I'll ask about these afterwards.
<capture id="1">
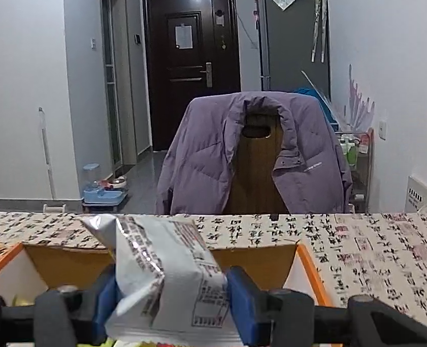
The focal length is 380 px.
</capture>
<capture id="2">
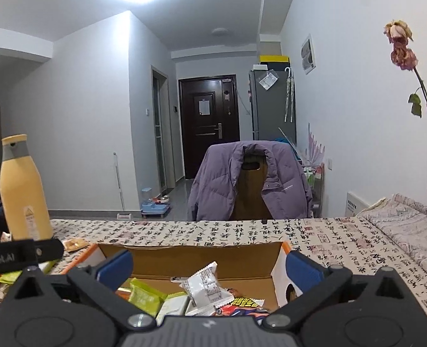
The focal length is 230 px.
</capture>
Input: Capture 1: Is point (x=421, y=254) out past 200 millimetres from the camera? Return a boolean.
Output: True
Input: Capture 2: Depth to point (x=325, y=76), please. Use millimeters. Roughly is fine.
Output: 1635 millimetres.
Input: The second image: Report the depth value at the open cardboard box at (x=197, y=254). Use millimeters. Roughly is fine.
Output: 359 millimetres.
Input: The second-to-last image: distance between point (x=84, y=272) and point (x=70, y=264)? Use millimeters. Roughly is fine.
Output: 19 millimetres.
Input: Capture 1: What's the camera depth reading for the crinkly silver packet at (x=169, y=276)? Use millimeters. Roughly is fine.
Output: 117 millimetres.
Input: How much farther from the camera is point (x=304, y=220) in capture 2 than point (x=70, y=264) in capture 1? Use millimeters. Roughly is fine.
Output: 193 millimetres.
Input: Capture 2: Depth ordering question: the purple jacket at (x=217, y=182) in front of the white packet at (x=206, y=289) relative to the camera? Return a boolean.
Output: False
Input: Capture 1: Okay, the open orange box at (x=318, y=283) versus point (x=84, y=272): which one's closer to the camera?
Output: The open orange box at (x=318, y=283).
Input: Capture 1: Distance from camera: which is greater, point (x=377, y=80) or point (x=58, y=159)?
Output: Point (x=58, y=159).
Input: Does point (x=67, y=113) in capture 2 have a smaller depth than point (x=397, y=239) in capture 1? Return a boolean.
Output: False
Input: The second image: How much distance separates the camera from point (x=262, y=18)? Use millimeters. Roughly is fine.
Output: 2655 millimetres.
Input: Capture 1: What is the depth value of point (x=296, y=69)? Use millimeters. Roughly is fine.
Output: 2919 millimetres.
